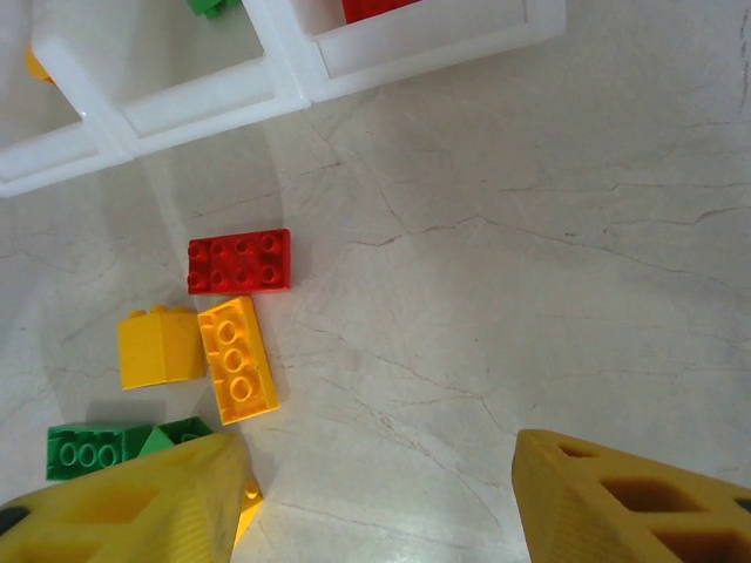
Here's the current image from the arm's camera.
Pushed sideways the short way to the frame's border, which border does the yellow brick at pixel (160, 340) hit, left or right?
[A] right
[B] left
[B] left
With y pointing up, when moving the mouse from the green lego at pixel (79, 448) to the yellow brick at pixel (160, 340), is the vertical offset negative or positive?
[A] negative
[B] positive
[B] positive
